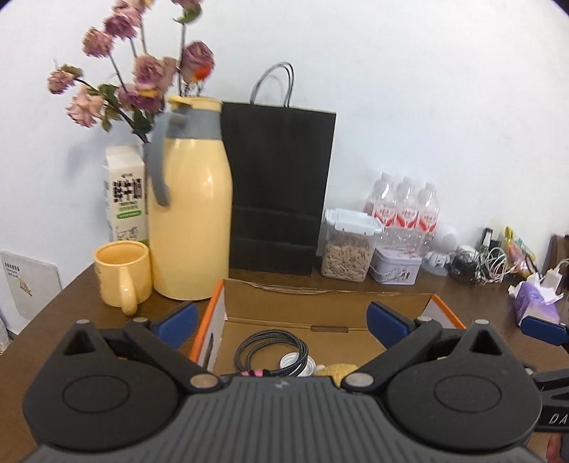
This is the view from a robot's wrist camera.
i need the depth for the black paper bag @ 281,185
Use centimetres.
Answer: 50.1 cm
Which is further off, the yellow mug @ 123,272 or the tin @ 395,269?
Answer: the tin
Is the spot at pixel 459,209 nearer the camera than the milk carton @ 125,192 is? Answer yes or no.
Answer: no
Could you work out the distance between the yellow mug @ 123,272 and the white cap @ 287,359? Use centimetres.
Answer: 25.2 cm
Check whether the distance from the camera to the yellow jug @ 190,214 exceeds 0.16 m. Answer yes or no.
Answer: yes
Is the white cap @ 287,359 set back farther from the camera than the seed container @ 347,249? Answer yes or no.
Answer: no
